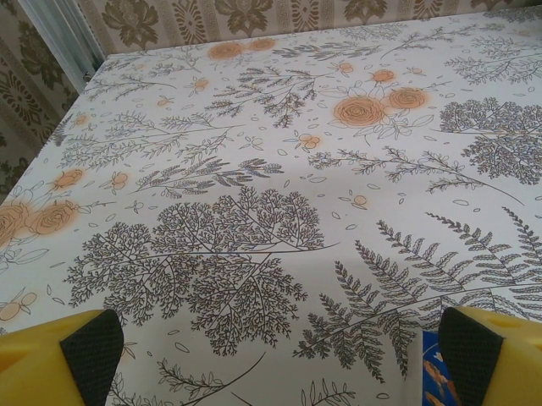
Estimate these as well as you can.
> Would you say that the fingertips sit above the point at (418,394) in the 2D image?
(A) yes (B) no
A
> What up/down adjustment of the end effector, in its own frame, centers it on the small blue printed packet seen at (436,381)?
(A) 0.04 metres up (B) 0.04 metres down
B
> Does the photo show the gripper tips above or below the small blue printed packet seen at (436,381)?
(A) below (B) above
B
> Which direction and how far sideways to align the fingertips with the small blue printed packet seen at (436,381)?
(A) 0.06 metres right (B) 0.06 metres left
A
